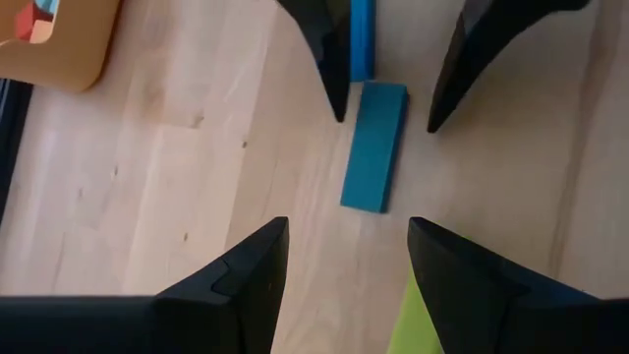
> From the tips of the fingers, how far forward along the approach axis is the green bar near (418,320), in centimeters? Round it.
Approx. 3 centimeters.
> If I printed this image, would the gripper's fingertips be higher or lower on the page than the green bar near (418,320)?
Higher.
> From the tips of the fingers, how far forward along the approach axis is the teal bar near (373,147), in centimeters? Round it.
Approx. 8 centimeters.
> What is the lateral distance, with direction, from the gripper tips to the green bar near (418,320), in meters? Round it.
0.04 meters to the right.
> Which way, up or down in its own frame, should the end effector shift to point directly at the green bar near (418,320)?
Down.
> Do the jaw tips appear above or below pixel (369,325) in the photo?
Above.
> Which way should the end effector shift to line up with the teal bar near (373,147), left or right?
Right.
